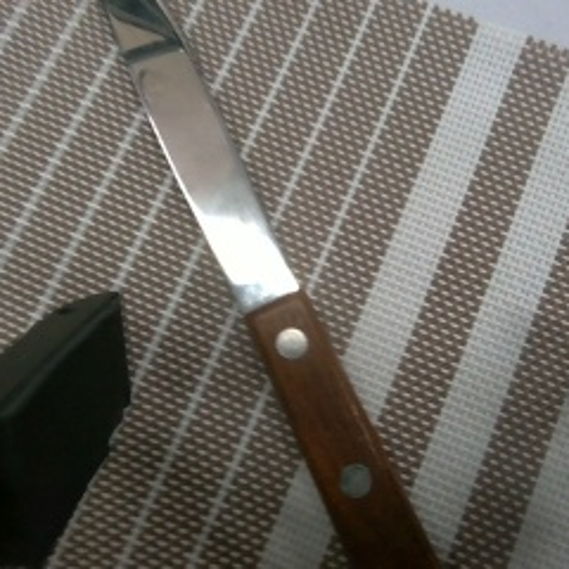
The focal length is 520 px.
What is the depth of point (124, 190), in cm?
11.3
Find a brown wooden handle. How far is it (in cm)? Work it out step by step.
Pixel: (375, 520)
Endpoints: (306, 457), (370, 426)
Size in the image = sqrt((370 - 306)^2 + (457 - 426)^2) = 71 px
True size: about 1.3 cm
Distance = focal length * true size / size in the image = 520 * 1.3 / 71 = 9.5 cm
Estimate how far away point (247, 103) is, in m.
0.12
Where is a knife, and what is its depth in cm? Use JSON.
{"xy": [354, 475], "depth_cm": 9.7}
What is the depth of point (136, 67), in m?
0.12
